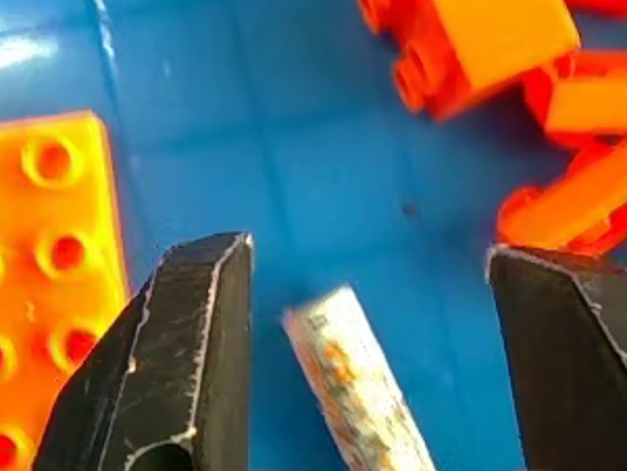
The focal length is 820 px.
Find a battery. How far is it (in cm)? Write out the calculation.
Position in the image: (336, 346)
Opposite edges: (334, 435), (404, 403)
Apparent size = sqrt((404 - 334)**2 + (435 - 403)**2) = 77 px
True size ~ 1.3 cm
Depth = focal length * true size / apparent size = 820 * 1.3 / 77 = 13.8 cm
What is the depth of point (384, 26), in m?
0.143
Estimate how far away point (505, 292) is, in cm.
12.0
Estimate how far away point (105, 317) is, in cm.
13.1
